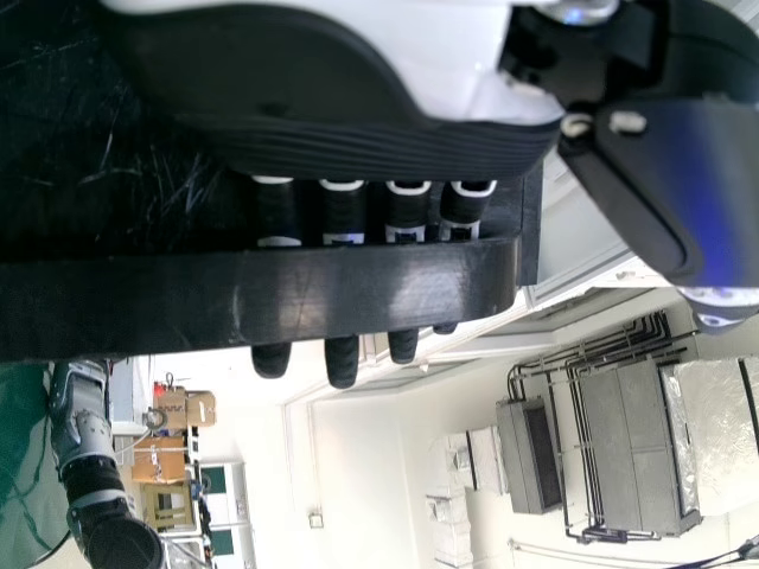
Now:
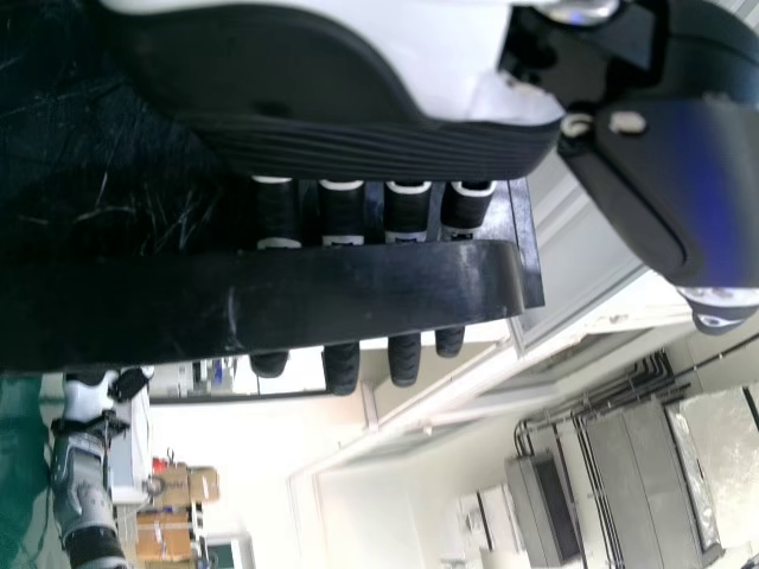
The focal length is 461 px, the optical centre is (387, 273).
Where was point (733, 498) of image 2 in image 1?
[717, 468]
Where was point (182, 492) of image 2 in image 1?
[179, 416]
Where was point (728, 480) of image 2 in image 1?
[714, 449]
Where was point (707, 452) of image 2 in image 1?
[696, 418]
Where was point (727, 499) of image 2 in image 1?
[711, 468]
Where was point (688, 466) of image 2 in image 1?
[676, 429]
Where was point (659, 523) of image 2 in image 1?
[642, 482]
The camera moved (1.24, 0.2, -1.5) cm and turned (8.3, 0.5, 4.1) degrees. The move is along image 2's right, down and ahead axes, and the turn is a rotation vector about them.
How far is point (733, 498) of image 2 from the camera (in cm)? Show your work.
In image 1: (717, 468)
Lens distortion: too large to triangulate
Depth ~ 176.6 cm
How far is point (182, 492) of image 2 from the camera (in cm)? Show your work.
In image 1: (179, 416)
Lens distortion: too large to triangulate
Depth ~ 299.8 cm
